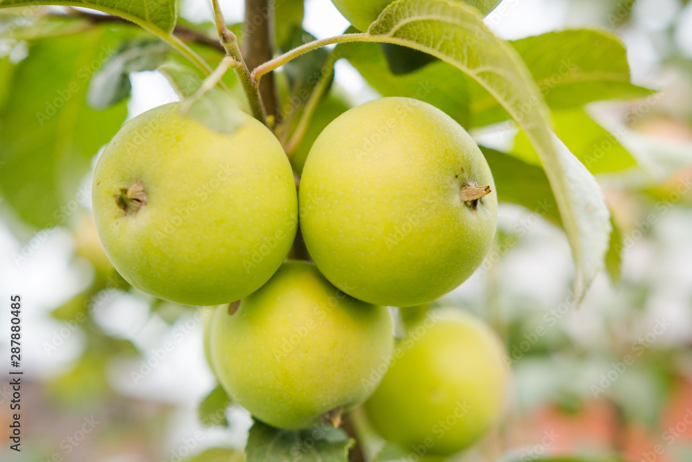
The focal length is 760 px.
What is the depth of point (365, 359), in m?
0.245
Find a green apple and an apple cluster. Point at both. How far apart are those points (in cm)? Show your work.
Green apple: pixel (396, 203), depth ≈ 21.1 cm
Apple cluster: pixel (355, 242), depth ≈ 21.6 cm
Offset in the image plane ≈ 1.5 cm
Depth offset = 21.6 - 21.1 = 0.5 cm
Straight-line distance = √(offset in the image plane² + depth offset²) = √(1.5² + 0.5²) = 1.6 cm
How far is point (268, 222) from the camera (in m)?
0.215
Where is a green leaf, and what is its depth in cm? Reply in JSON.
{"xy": [567, 72], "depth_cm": 28.3}
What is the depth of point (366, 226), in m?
0.213
